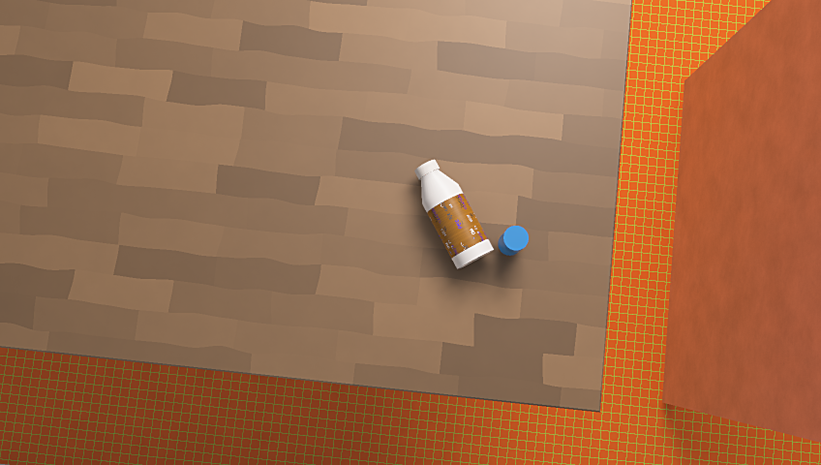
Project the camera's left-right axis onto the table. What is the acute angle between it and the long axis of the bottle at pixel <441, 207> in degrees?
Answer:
62
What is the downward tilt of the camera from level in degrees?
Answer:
83
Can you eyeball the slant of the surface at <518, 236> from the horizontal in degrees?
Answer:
0
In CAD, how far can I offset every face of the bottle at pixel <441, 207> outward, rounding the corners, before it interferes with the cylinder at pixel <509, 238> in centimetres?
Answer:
1.0
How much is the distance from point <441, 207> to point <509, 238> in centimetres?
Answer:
9.2
